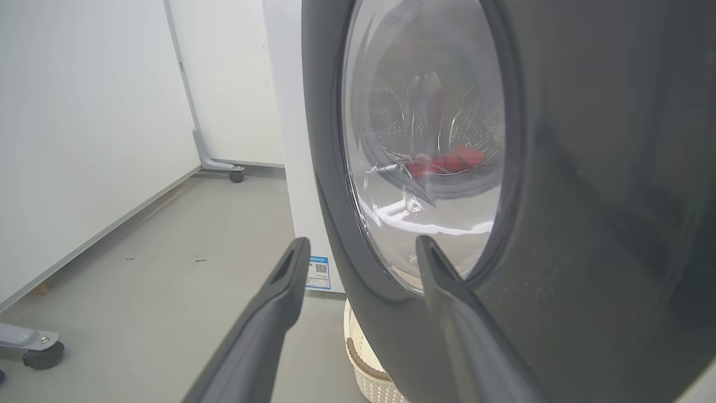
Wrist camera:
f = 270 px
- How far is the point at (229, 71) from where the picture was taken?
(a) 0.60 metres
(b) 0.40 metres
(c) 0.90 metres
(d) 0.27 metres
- c
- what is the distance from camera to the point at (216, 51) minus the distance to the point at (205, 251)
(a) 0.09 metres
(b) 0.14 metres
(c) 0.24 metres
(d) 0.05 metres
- c
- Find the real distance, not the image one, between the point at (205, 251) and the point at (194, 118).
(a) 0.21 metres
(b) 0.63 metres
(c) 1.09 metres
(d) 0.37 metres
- b
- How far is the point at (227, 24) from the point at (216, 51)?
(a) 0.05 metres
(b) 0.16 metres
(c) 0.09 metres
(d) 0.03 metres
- c
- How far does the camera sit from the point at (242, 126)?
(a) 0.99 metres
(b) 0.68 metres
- a
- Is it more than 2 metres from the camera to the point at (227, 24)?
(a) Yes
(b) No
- b
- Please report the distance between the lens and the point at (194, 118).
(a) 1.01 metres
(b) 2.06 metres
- a
